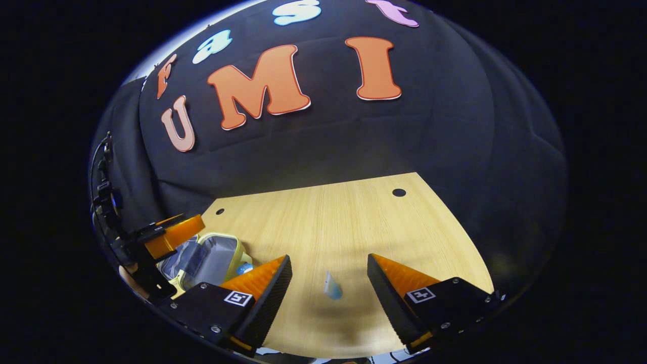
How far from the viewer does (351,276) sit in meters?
0.325

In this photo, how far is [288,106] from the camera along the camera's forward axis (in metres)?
0.469

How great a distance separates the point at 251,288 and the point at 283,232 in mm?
435

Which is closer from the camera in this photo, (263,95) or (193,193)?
(263,95)

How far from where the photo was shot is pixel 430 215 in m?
0.427

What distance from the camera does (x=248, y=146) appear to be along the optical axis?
0.573 metres

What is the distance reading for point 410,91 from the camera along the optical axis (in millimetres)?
406

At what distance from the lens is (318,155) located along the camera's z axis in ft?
1.994

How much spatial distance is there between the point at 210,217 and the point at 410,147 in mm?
987

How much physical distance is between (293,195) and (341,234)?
0.318 metres

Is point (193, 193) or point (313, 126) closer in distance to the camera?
point (313, 126)

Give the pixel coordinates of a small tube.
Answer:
[331,288]

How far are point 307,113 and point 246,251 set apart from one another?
554 millimetres

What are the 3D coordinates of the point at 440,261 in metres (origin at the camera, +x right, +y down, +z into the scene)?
(0.290, 0.212, 0.286)

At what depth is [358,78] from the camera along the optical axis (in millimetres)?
395

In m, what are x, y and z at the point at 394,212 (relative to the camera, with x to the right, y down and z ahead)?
(0.226, 0.094, 0.482)

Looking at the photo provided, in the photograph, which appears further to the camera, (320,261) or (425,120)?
(425,120)

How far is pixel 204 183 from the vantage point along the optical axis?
0.697 metres
